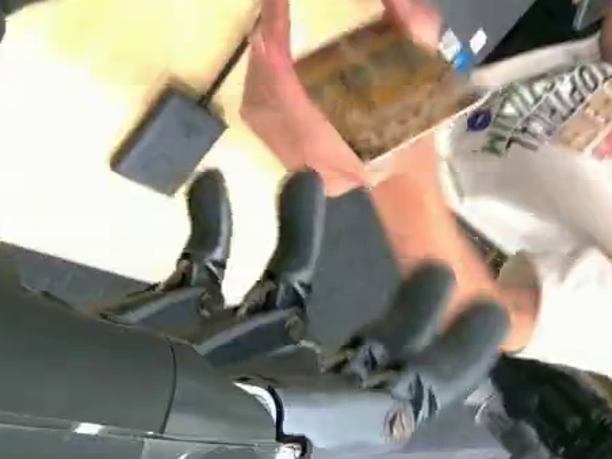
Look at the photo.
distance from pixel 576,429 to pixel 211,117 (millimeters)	1689
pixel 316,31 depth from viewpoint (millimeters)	421
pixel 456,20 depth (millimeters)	460
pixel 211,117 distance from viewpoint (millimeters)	406
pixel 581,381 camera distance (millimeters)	1832
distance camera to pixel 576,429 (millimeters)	1685
